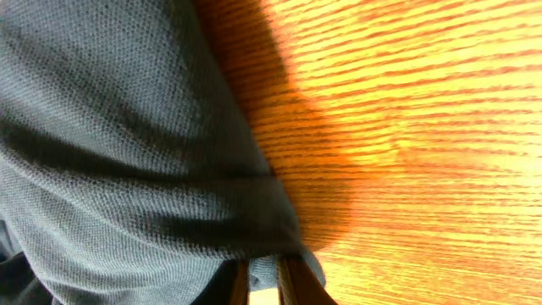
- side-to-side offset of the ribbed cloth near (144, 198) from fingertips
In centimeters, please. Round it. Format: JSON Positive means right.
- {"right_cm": -4}
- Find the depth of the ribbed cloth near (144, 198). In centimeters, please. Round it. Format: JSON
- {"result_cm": 8}
